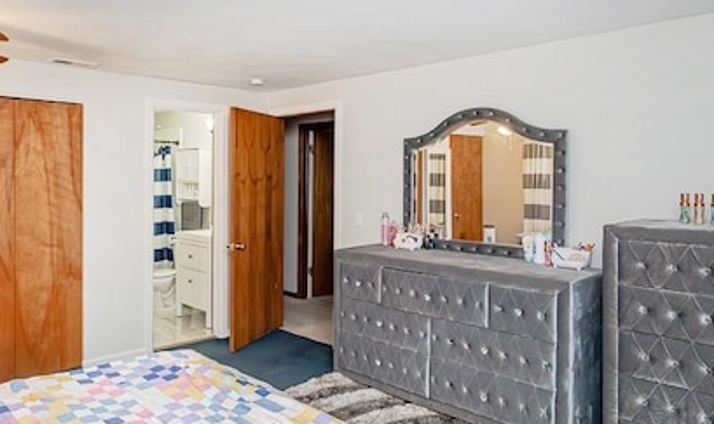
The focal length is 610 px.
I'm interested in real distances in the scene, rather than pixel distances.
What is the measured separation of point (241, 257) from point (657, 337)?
3393mm

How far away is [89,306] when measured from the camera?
4.57 meters

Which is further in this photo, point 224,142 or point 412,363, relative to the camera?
point 224,142

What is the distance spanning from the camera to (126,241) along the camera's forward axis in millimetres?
4798

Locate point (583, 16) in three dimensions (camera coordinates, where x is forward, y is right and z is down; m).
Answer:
(3.37, 1.16, -1.00)

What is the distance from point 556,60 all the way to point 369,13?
4.41 feet

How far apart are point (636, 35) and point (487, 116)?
96 centimetres

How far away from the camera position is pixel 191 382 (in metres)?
2.42

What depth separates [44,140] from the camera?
4.29 metres

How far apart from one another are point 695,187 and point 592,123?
67 centimetres

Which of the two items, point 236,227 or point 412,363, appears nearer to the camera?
point 412,363

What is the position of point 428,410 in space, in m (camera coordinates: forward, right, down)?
(3.79, 0.44, 1.24)

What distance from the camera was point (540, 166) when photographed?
3996 mm

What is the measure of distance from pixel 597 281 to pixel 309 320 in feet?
11.6

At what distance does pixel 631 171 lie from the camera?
3.64 metres

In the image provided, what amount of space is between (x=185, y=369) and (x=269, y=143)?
11.2ft

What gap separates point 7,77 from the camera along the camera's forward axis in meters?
4.13

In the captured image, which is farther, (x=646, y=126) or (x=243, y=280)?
(x=243, y=280)

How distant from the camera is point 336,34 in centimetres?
363

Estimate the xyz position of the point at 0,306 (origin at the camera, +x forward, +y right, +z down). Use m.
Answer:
(4.06, -2.52, 0.66)

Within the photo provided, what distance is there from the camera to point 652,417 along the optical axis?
2982mm

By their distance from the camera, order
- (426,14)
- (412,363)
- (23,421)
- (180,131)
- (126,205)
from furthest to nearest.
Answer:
(180,131)
(126,205)
(412,363)
(426,14)
(23,421)

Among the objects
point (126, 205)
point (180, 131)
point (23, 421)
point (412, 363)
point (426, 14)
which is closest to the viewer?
point (23, 421)
